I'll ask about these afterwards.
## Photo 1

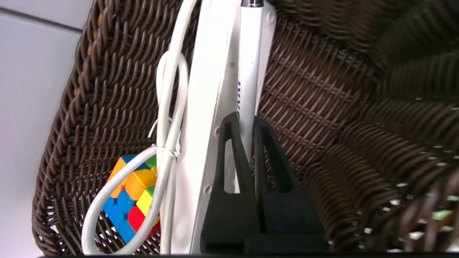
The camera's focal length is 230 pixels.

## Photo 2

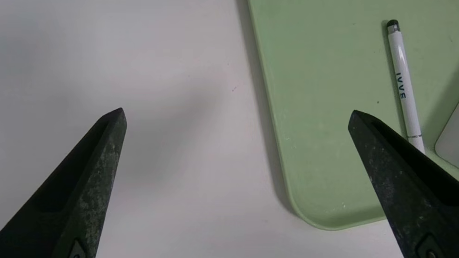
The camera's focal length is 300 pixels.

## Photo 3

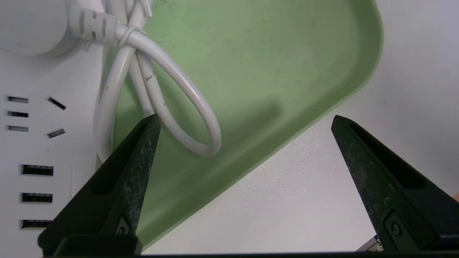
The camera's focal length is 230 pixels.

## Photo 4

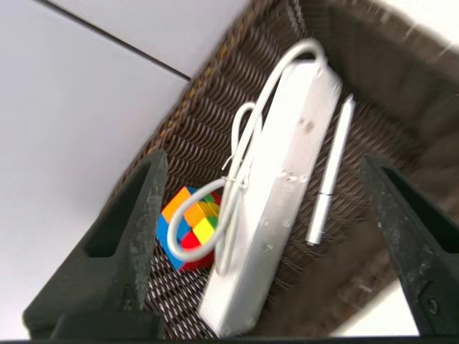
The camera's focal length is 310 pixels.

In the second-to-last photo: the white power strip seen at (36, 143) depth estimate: 103 mm.
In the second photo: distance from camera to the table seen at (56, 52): 224 mm.
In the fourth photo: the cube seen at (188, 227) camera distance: 284 mm.
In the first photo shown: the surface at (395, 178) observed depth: 100 mm.
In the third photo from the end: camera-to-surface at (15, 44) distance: 221 mm.
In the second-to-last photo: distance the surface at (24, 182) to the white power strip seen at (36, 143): 20 mm.
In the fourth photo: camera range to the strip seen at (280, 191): 255 mm.
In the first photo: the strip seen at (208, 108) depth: 146 mm.
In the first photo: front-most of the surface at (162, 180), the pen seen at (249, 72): The pen seen at (249, 72).
